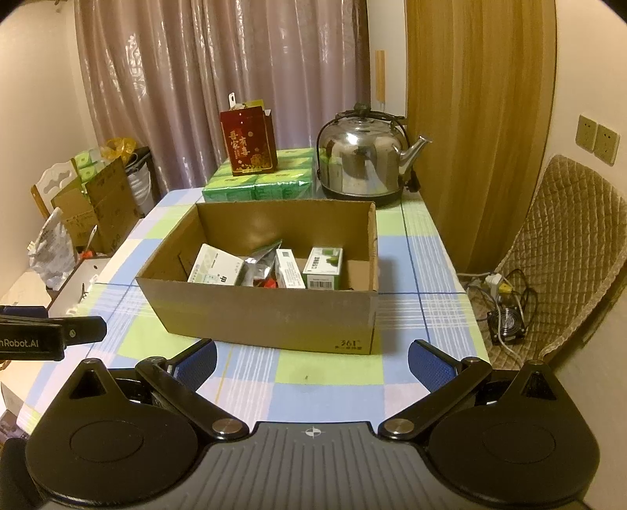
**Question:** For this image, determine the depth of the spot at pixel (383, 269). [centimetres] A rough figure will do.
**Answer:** 54 centimetres, roughly.

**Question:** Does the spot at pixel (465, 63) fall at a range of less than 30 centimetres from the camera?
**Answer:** no

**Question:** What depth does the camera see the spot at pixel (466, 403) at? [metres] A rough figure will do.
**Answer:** 0.07 metres or so.

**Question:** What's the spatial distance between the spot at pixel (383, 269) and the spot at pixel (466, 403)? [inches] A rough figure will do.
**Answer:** I'd say 19 inches.

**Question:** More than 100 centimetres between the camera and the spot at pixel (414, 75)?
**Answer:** no

